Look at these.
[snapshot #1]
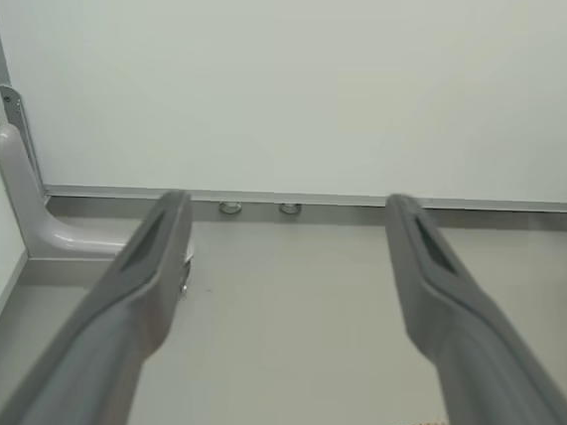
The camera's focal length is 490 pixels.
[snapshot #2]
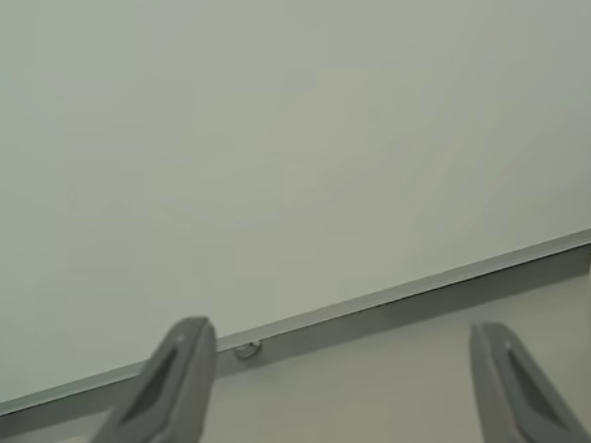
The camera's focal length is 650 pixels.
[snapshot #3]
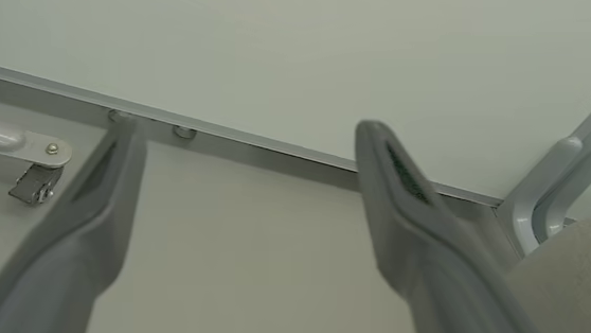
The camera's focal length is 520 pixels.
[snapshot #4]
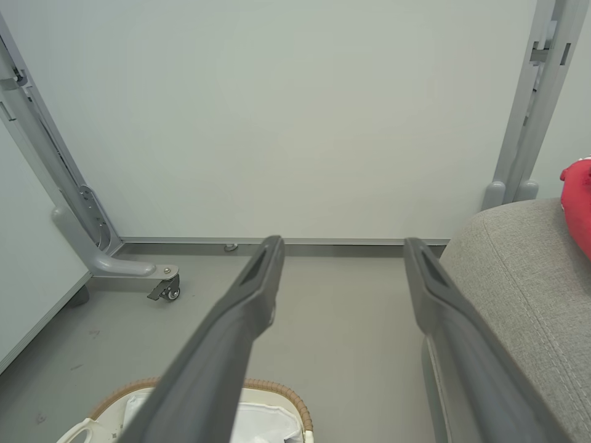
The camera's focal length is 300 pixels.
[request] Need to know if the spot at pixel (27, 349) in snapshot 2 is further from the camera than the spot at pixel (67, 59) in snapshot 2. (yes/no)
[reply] yes
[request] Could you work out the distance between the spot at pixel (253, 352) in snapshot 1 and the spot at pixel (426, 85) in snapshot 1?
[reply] 42.1 cm
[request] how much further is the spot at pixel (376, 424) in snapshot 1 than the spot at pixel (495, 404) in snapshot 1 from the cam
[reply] 49.9 cm
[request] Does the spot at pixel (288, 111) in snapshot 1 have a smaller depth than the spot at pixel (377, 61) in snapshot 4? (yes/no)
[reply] no
